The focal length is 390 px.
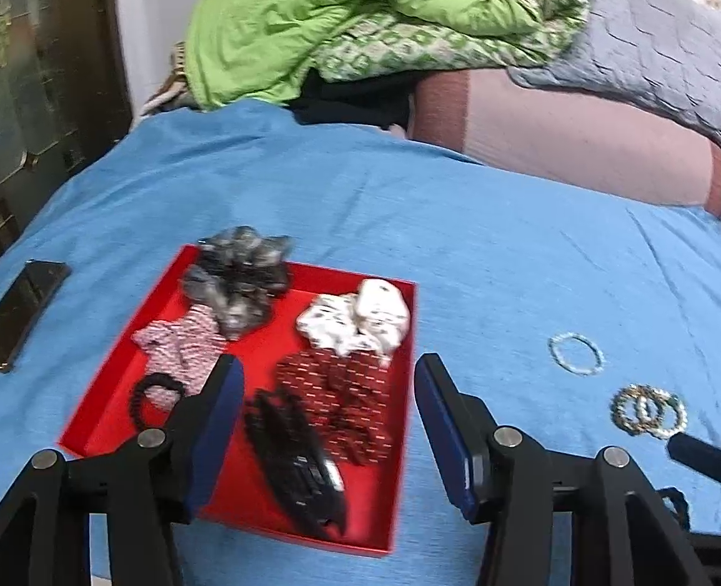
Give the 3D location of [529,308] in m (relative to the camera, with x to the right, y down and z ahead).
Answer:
(0.184, 0.019, 0.389)

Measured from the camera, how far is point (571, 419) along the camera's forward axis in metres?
0.290

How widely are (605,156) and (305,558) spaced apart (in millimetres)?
784

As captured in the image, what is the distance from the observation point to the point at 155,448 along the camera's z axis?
0.228 feet

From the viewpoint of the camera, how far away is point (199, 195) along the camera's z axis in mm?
476

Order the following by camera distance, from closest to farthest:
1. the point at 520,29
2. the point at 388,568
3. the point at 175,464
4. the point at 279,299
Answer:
the point at 175,464, the point at 388,568, the point at 279,299, the point at 520,29

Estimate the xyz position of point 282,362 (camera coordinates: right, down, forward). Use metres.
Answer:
(-0.057, 0.051, 0.273)

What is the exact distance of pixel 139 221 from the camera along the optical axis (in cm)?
42.9

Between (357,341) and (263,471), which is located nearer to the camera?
(263,471)

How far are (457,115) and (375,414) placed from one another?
58.1 centimetres

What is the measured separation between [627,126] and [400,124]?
483 millimetres

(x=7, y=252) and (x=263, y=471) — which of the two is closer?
(x=263, y=471)

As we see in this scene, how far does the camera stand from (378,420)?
255mm

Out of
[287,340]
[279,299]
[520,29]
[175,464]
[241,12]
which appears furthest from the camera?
[241,12]

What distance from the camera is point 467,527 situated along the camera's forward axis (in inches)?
8.86

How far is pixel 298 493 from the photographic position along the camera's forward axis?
0.207 meters

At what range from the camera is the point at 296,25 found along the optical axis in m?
0.581

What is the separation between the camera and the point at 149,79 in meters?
0.935

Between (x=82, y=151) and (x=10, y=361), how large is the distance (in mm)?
828

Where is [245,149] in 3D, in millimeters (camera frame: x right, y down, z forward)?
(-186, -233, 574)

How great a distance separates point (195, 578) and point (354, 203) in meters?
0.451

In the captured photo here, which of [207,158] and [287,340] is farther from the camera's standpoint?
[207,158]

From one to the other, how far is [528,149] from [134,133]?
760 mm
